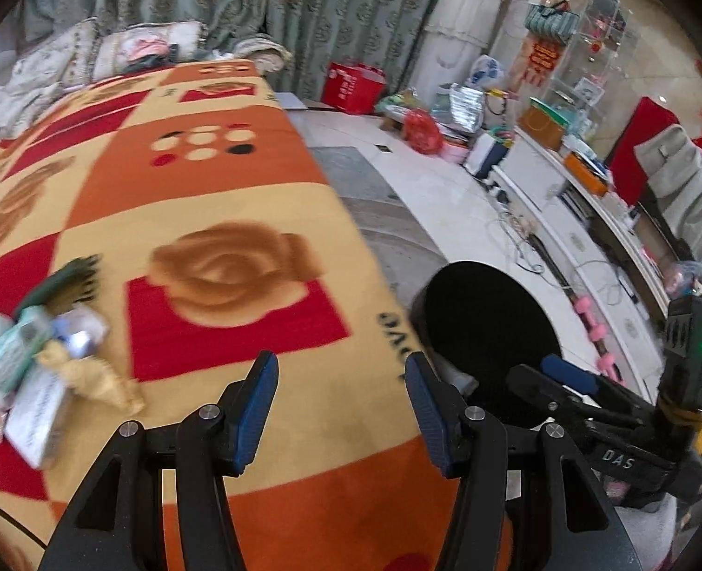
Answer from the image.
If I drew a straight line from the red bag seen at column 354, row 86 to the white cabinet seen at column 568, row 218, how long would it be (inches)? Best guess: 62 in.
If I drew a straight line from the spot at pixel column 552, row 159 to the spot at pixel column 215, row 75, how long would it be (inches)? Best guess: 61 in.
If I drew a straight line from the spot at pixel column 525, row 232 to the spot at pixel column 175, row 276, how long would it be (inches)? Best guess: 65 in.
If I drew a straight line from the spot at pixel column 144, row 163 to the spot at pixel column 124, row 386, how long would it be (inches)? Best guess: 11 in.
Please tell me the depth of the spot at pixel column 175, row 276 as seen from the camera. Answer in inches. Around 8 in.
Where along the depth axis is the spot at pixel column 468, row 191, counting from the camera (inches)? Depth: 59 in.
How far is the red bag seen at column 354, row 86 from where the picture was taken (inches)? 64 in, roughly.
